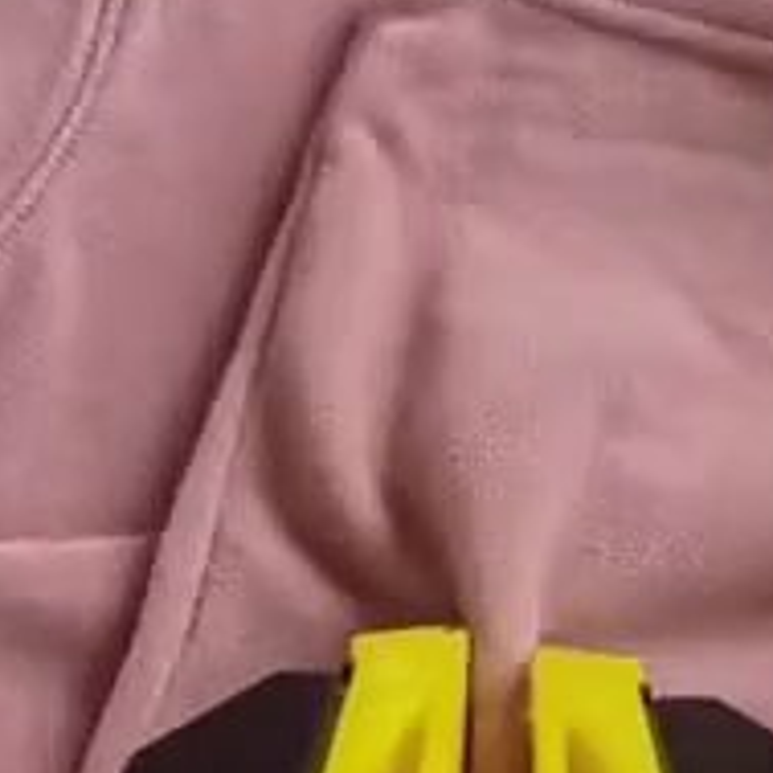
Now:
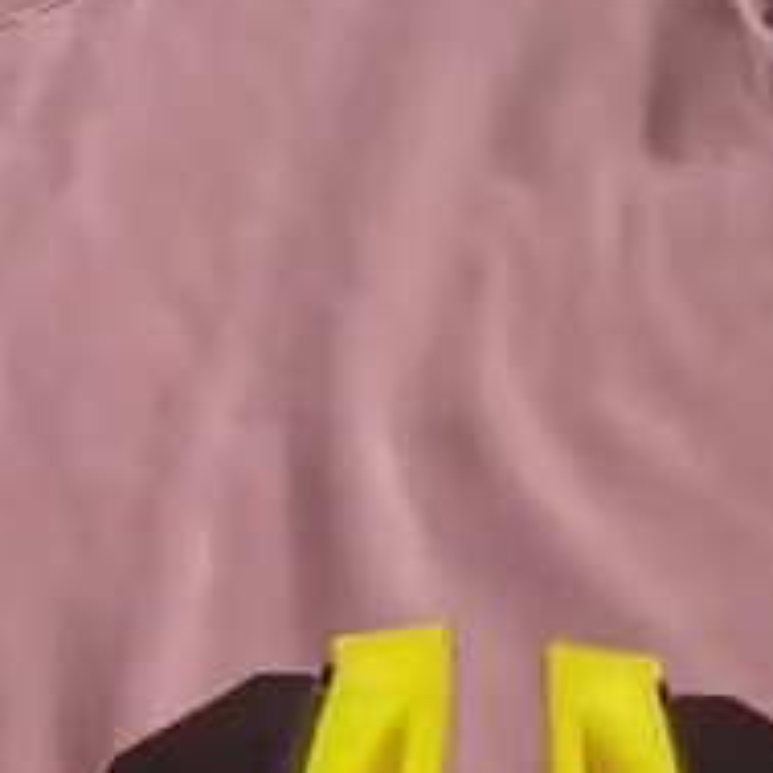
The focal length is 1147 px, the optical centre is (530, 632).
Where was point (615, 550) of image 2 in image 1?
out of view
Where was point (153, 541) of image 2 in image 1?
out of view
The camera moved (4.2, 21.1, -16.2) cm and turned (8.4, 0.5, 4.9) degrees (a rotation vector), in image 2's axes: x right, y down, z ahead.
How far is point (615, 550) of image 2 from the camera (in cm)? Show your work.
Match in image 1: out of view, so can't triangulate
Depth by eye ≈ 33.2 cm
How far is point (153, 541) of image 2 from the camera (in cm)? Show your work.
Match in image 1: out of view, so can't triangulate
Depth by eye ≈ 31.3 cm
